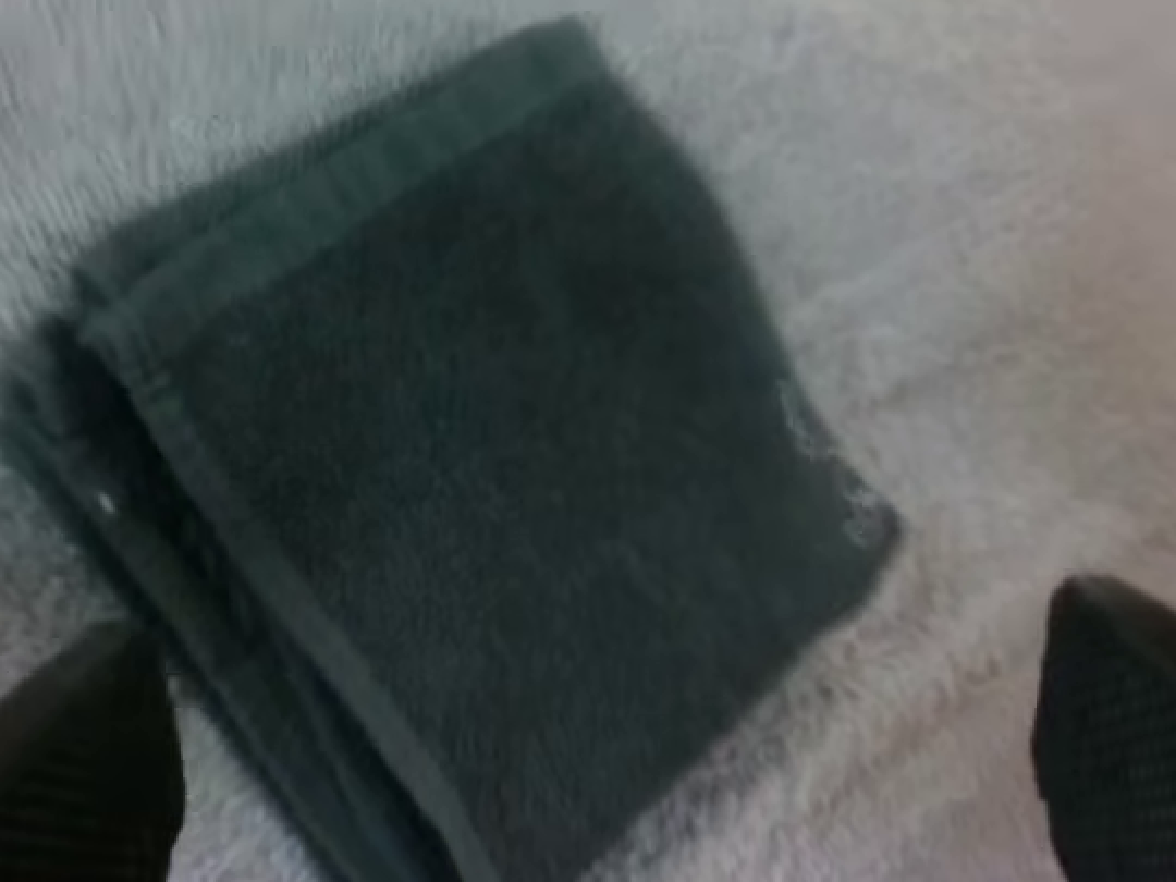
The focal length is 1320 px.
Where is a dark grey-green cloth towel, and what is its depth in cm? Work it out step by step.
Location: (430, 425)
Endpoints: (244, 170), (696, 759)
Size in pixels = sqrt((696 - 244)^2 + (759 - 170)^2) = 742 px
Actual size ≈ 15.6 cm
Distance from the camera = focal length * actual size / size in pixels = 1320 * 15.6 / 742 = 27.8 cm
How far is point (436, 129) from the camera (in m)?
0.289
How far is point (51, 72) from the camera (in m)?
0.254
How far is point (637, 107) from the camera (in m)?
0.322
